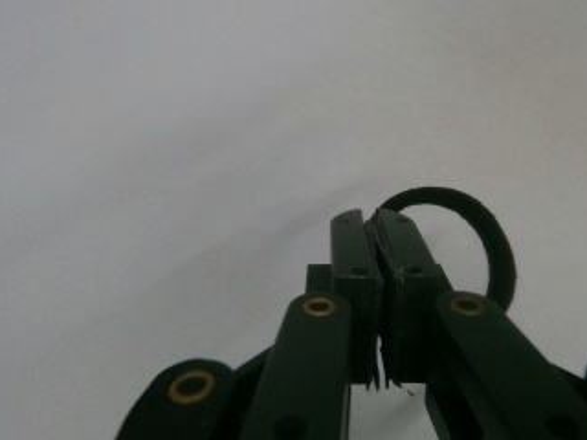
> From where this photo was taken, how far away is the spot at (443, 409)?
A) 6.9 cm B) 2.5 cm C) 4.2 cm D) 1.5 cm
A
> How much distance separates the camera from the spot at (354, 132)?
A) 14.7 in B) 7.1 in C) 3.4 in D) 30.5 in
B
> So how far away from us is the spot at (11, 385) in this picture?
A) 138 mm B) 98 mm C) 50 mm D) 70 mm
A
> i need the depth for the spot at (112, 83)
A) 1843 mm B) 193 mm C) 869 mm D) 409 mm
B
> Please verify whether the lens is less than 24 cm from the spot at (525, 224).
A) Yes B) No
A
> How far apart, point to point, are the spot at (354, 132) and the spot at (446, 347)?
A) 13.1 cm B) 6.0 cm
A
